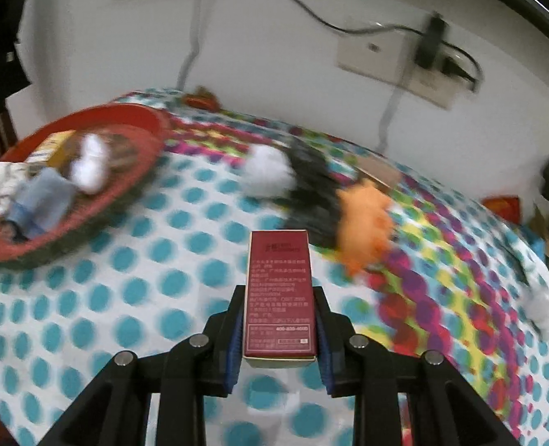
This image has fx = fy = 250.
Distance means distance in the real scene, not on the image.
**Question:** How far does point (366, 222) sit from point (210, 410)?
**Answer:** 17.1cm

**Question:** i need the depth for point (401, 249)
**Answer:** 23.1cm

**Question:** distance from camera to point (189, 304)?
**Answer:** 17.0cm

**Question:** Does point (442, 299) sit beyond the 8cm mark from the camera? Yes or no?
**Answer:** yes

